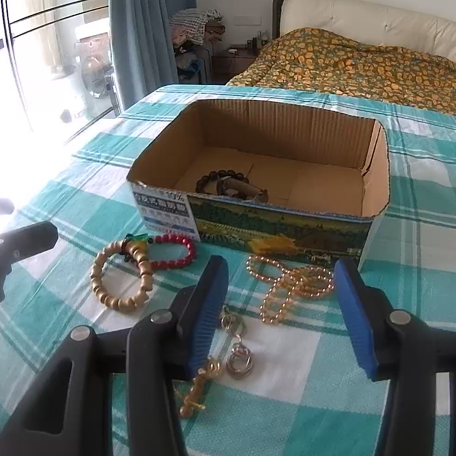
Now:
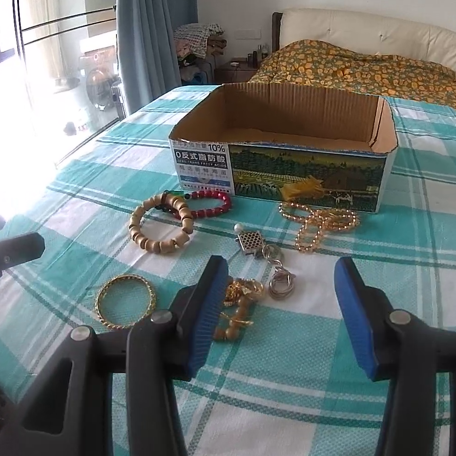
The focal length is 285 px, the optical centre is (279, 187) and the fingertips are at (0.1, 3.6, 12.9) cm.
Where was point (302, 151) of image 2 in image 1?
[269, 211]
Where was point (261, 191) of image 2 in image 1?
[228, 242]
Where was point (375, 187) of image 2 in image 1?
[357, 249]
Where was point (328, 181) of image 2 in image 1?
[301, 241]
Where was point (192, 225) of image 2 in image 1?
[151, 282]
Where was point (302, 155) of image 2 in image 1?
[270, 214]
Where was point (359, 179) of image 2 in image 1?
[339, 241]
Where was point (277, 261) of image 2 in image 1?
[237, 334]
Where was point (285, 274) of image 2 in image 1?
[244, 352]
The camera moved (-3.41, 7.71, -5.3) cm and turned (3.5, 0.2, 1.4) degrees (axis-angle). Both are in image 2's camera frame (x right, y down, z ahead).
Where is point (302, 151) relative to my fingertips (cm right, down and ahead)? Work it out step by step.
Match in image 1: (269, 211)
Lens distortion: small
With the camera's turn undone = (269, 211) rotated by (-3.5, -0.2, -1.4) degrees = (269, 229)
Parallax in y = 229 - 151 = 78 px
Pixels from centre = 229 - 187 = 42 px
Depth = (focal length * move down - pixels from centre * move ahead) / parallax = (285 * 7.71 - 42 * (-5.3)) / 78 = (2197.35 - (-222.6)) / 78 = 2419.95 / 78 = 31.0 cm
Right of the camera = (x - centre x) * depth / focal length = (302 - 279) * 31.0 / 285 = 2.5 cm
Down from the camera = (y - centre y) * depth / focal length = (151 - 187) * 31.0 / 285 = -3.9 cm
Offset = (right, down, depth) - fingertips = (2.5, -3.9, 31.0) - (0.1, 3.6, 12.9) = (2.4, -7.5, 18.1) cm
Between the fingers? no
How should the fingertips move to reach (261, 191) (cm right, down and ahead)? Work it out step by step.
Match in image 1: (228, 242)
Lens distortion: small
With the camera's turn undone = (228, 242) rotated by (-3.5, -0.2, -1.4) degrees = (228, 262)
Parallax in y = 262 - 191 = 71 px
Pixels from centre = 262 - 187 = 75 px
Depth = (focal length * move down - pixels from centre * move ahead) / parallax = (285 * 7.71 - 75 * (-5.3)) / 71 = (2197.35 - (-397.5)) / 71 = 2594.85 / 71 = 36.5 cm
Right of the camera = (x - centre x) * depth / focal length = (261 - 279) * 36.5 / 285 = -2.3 cm
Down from the camera = (y - centre y) * depth / focal length = (191 - 187) * 36.5 / 285 = 0.5 cm
Offset = (right, down, depth) - fingertips = (-2.3, 0.5, 36.5) - (0.1, 3.6, 12.9) = (-2.4, -3.1, 23.6) cm
Between the fingers? no
